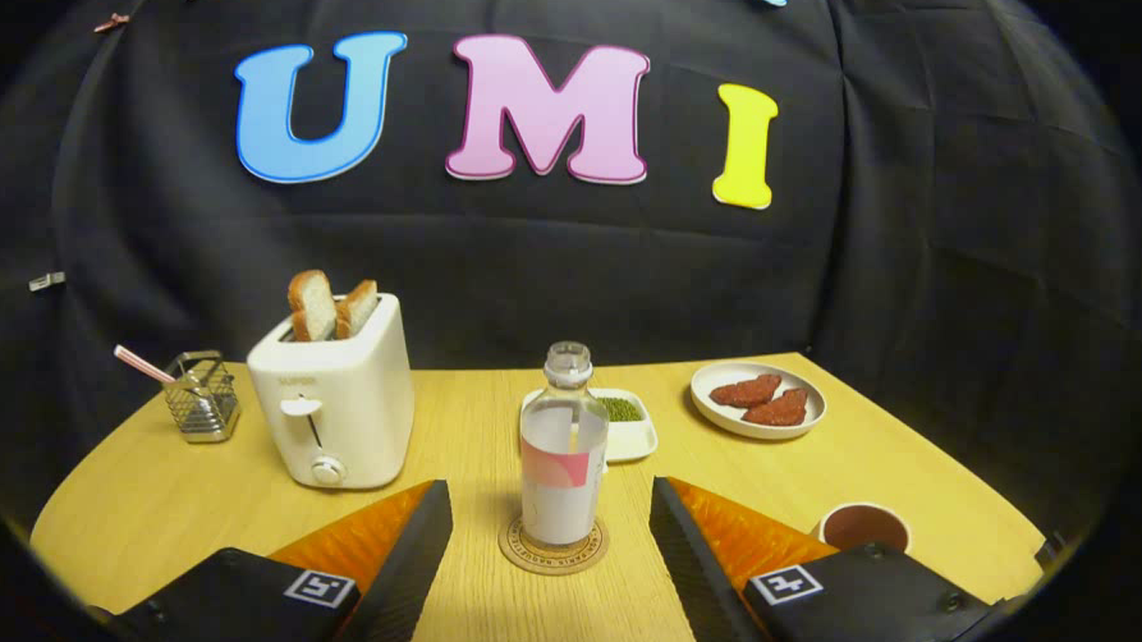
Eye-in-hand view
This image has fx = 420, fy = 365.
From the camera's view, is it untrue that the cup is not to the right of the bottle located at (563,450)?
yes
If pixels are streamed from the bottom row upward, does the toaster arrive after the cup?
yes
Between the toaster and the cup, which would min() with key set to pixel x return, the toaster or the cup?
the toaster
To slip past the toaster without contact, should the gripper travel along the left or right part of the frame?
right
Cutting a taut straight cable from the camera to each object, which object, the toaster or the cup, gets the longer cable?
the toaster
